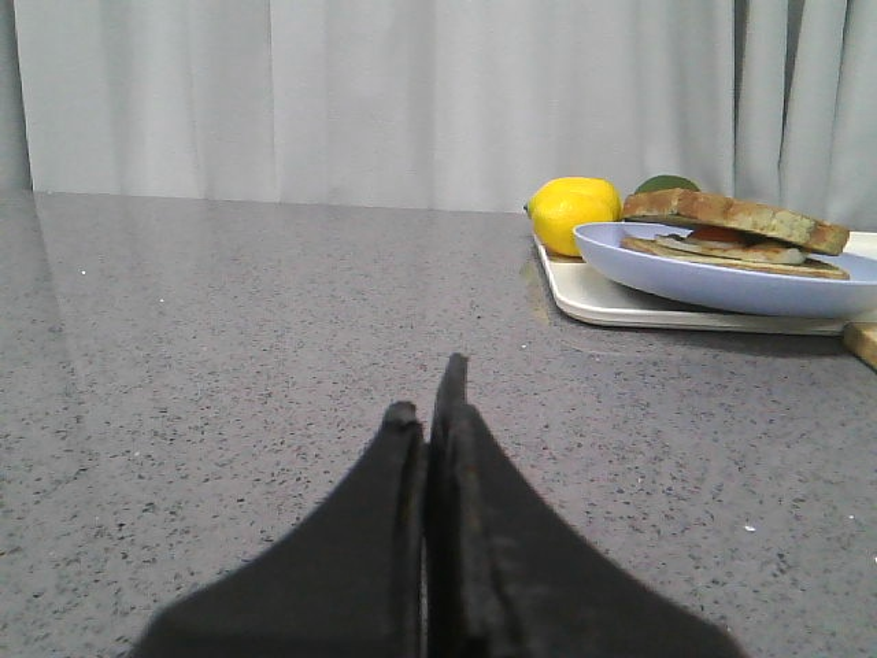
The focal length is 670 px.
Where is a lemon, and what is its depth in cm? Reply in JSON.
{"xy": [562, 209], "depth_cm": 57.4}
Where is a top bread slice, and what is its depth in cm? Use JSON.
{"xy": [677, 206], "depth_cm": 45.5}
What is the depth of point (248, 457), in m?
0.295
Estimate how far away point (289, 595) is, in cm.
6.0
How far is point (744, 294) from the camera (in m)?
0.404
